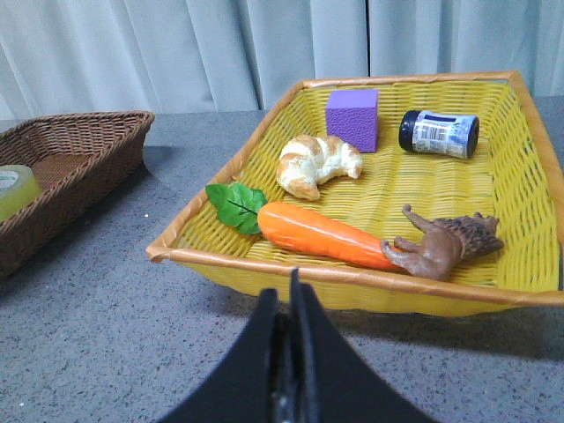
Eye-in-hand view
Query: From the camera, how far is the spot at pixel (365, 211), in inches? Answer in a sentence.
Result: In camera coordinates, the spot at pixel (365, 211) has a depth of 17.3 in.
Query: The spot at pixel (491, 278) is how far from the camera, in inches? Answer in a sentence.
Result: The distance between the lens and the spot at pixel (491, 278) is 13.2 in.
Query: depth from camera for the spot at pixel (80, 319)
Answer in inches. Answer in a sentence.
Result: The spot at pixel (80, 319) is at a depth of 14.9 in.
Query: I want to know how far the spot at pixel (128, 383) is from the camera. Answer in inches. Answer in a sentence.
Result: The depth at the spot at pixel (128, 383) is 12.4 in.
